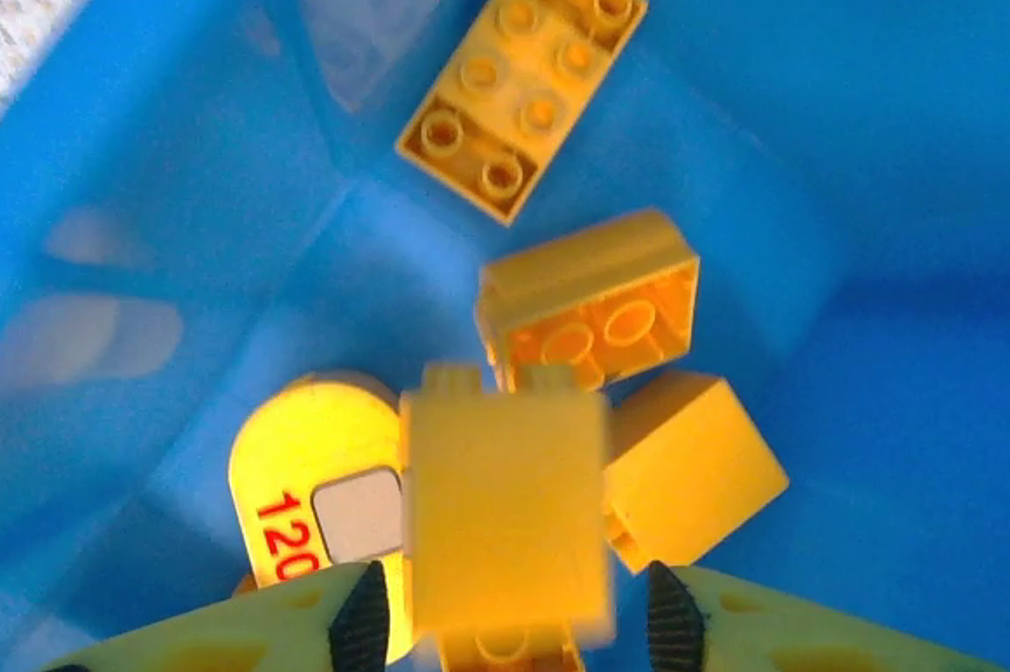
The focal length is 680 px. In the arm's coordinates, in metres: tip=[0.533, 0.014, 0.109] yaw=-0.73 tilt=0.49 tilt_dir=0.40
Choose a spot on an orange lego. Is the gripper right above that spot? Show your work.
Orange lego: pixel (512, 91)
Where the gripper would land: (515, 593)
Gap right in the picture ≈ 0.013 m
Gap up in the picture ≈ 0.092 m
Picture right, in the arm's axes = (cos(yaw), sin(yaw)) = (cos(-0.73), sin(-0.73)) = (0.745, -0.667)
Picture up, in the arm's axes = (-sin(yaw), cos(yaw)) = (0.667, 0.745)
Move = gap right × picture right + gap up × picture up = 0.013 × (0.745, -0.667) + 0.092 × (0.667, 0.745) = (0.071, 0.060) m
Target = tip + move = (0.533, 0.014) + (0.071, 0.060) = (0.604, 0.074) m
Distance to move = √(0.071² + 0.060²) = 0.093 m
Lined up (within 0.02 m)? 0.093 ≥ 0.02, so no
